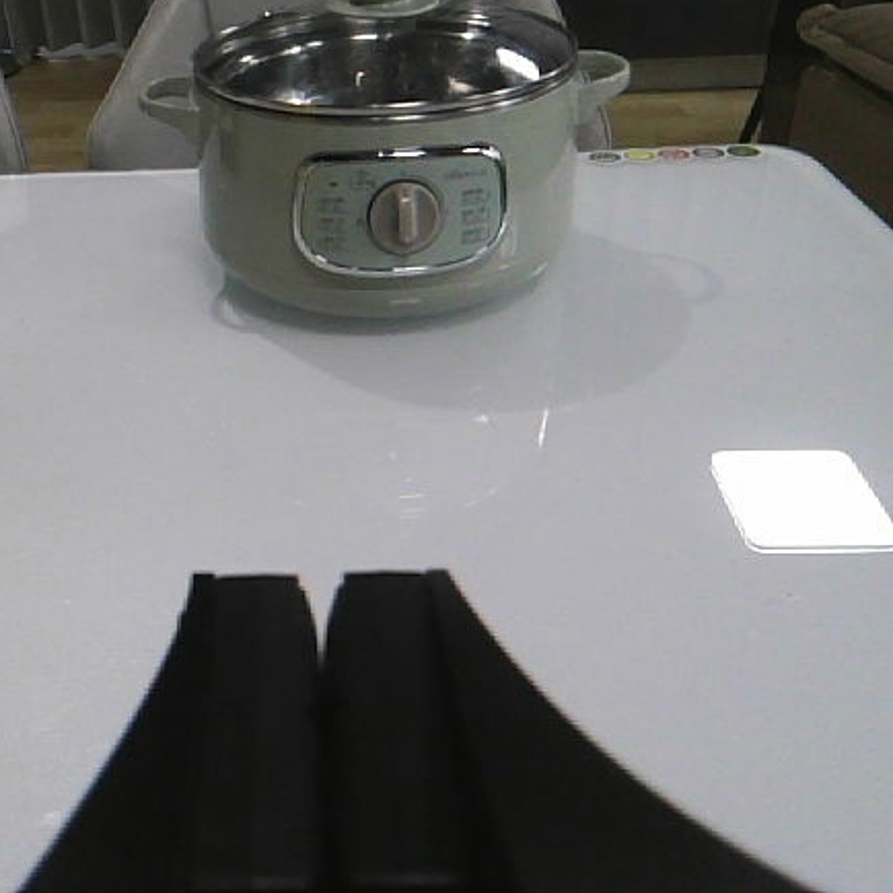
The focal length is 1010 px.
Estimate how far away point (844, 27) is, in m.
1.44
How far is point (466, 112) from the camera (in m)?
0.54
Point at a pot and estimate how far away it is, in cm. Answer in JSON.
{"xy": [383, 132], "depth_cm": 53.5}
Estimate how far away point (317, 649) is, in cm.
10.3
